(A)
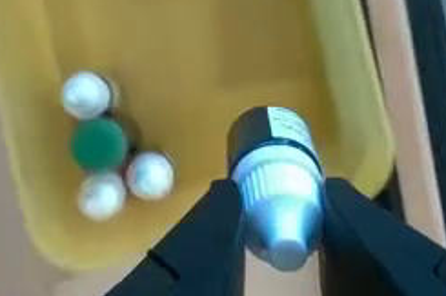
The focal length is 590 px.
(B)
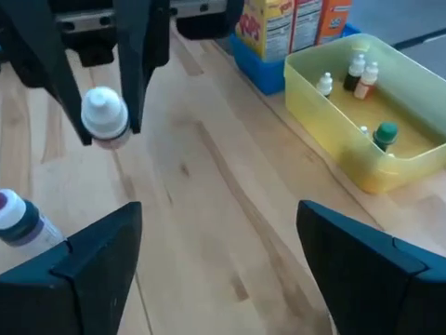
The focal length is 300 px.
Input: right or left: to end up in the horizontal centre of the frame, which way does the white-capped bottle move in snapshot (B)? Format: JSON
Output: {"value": "right"}
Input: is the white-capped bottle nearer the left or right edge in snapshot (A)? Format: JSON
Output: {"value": "left"}
